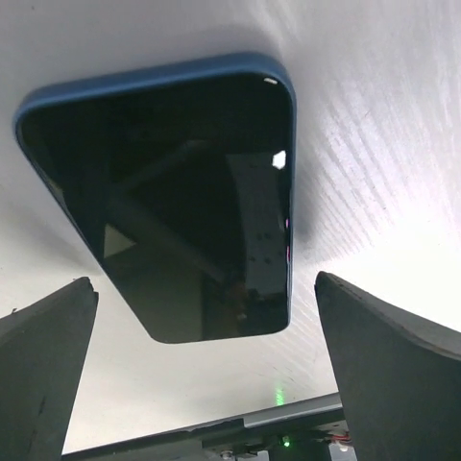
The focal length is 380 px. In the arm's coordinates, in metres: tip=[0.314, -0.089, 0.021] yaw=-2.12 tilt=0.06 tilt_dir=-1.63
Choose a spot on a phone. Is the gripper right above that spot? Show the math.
Phone: pixel (179, 192)
Spot straight below the gripper: (205, 276)
Offset right in the image ≈ -0.007 m
Offset up in the image ≈ 0.046 m
Image right, in the arm's axes = (cos(yaw), sin(yaw)) = (cos(-2.12), sin(-2.12)) = (-0.522, -0.853)
Image up, in the arm's axes = (-sin(yaw), cos(yaw)) = (0.853, -0.522)
Move = offset right · image right + offset up · image up = -0.007 · (-0.522, -0.853) + 0.046 · (0.853, -0.522) = (0.043, -0.018) m
Goal = tip + move = (0.314, -0.089) + (0.043, -0.018) = (0.357, -0.107) m
Distance to move = √(0.043² + (-0.018)²) = 0.047 m
Lined up (within 0.02 m)? 0.047 ≥ 0.02, so no
